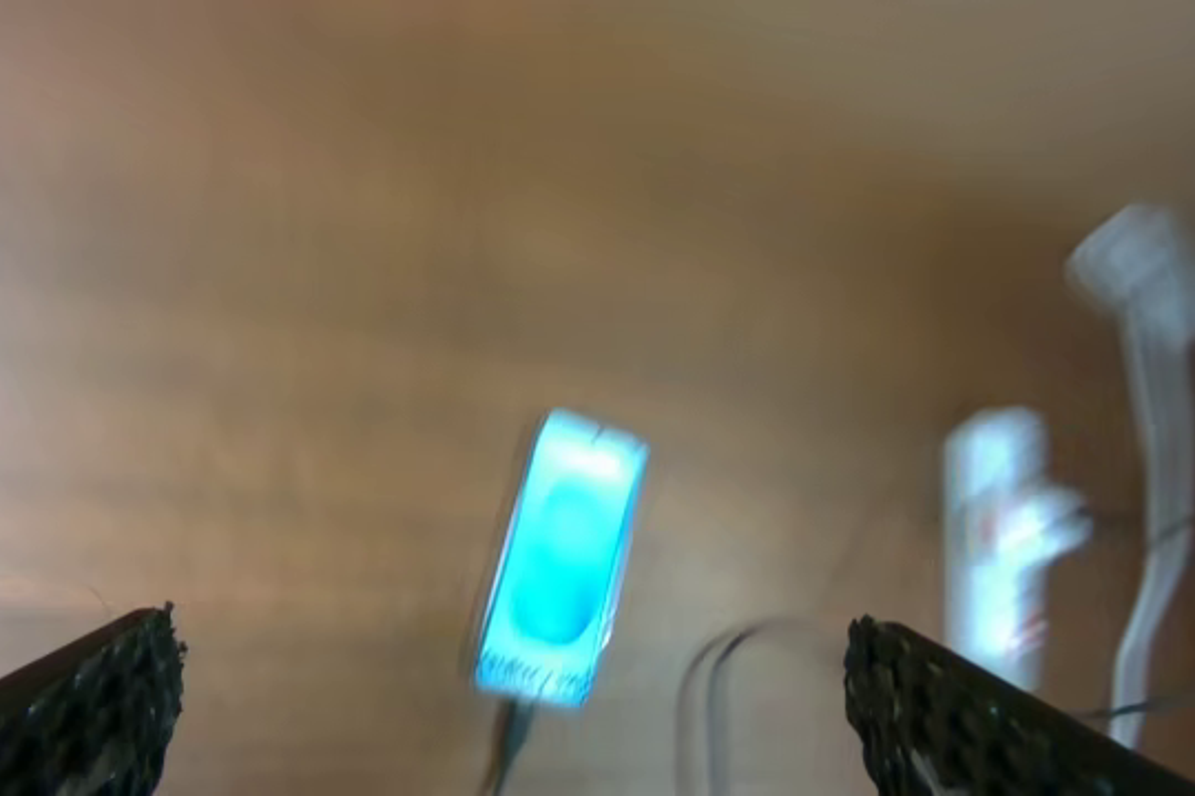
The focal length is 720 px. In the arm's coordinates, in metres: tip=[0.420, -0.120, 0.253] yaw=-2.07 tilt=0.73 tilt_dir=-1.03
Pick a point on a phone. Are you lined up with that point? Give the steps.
Phone: pixel (549, 615)
Where the gripper would land if lowered vertically: (285, 550)
Gap right in the image ≈ 0.142 m
Gap up in the image ≈ -0.037 m
Image right, in the arm's axes = (cos(yaw), sin(yaw)) = (cos(-2.07), sin(-2.07)) = (-0.479, -0.878)
Image up, in the arm's axes = (-sin(yaw), cos(yaw)) = (0.878, -0.479)
Move = gap right * image right + gap up * image up = 0.142 * (-0.479, -0.878) + (-0.037) * (0.878, -0.479) = (-0.101, -0.107) m
Goal = tip + move = (0.420, -0.120) + (-0.101, -0.107) = (0.319, -0.227) m
Distance to move = sqrt((-0.101)^2 + (-0.107)^2) = 0.147 m
Lined up (within 0.02 m)? 0.147 >= 0.02, so no
